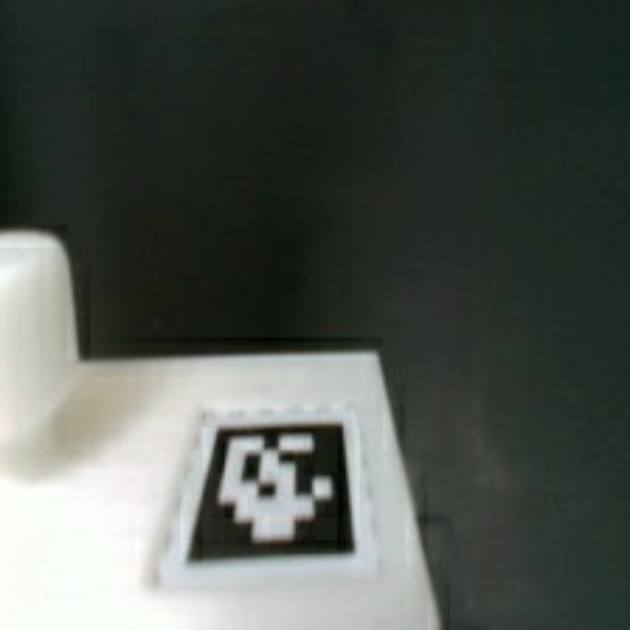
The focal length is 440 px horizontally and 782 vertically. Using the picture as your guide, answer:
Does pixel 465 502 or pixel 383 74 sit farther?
pixel 465 502

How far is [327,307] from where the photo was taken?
0.429 feet

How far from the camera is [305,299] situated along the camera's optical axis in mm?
130

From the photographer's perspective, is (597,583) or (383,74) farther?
(597,583)

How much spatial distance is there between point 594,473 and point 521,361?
35 millimetres

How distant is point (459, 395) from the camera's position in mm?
137

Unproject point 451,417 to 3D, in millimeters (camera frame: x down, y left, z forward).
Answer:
(19, -41, 138)

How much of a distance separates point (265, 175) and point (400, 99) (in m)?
0.038

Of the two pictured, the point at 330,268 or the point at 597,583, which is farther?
the point at 597,583

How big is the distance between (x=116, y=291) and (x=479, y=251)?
0.344 ft

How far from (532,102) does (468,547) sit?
0.081m

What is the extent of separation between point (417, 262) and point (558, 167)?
4.1cm

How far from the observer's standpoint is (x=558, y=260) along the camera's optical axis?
5.07 inches

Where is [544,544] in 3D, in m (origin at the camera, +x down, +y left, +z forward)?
(0.044, -0.075, 0.148)

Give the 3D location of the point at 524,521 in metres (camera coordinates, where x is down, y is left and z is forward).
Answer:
(0.039, -0.067, 0.146)

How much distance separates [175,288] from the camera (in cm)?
12.9

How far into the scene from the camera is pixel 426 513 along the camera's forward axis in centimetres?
14.5

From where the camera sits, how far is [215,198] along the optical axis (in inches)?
4.87

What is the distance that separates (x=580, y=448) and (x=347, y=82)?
9.8 centimetres

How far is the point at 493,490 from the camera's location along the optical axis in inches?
5.66

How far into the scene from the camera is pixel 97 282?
0.421ft
